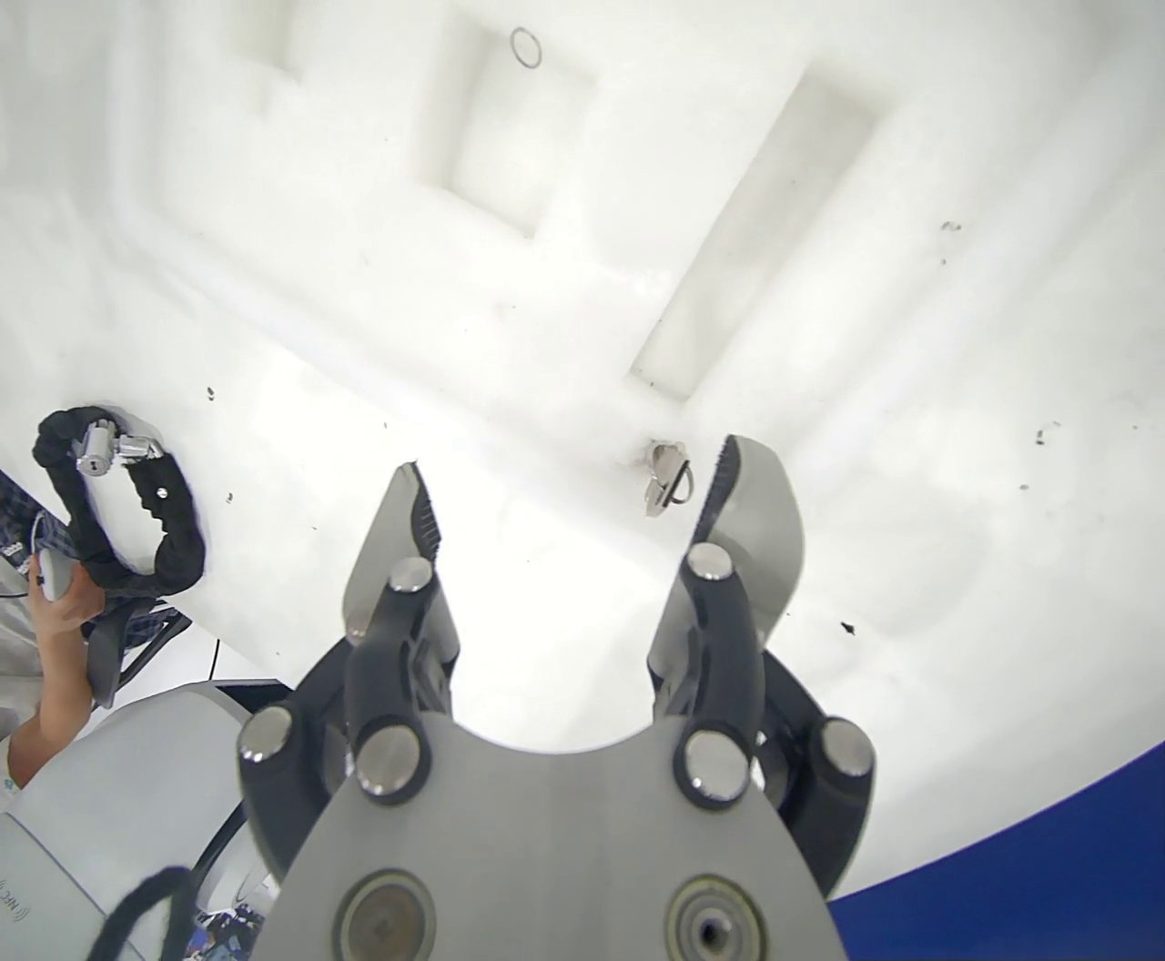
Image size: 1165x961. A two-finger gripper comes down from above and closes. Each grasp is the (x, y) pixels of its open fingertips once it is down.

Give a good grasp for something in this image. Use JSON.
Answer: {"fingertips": [[624, 441], [708, 483]]}

